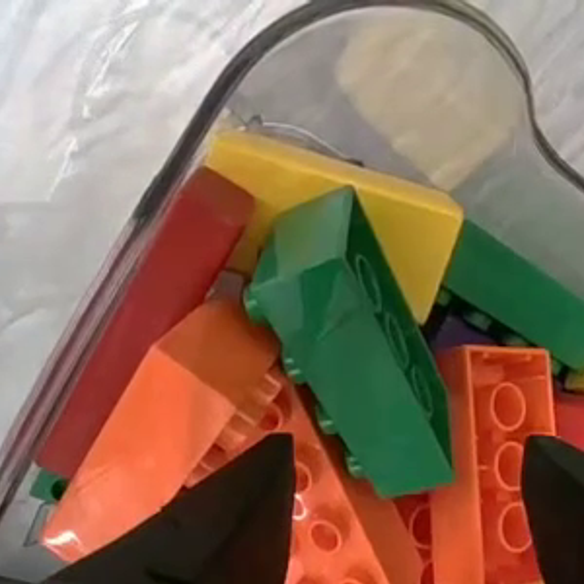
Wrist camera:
(1) in the frame, does the orange long brick located at (199, 386) sit left or right of the green block located at (324, 292)?
Solution: left
(2) The green block located at (324, 292) remains still. In the picture, must the orange long brick located at (199, 386) travel down or up to get to it?
Solution: up
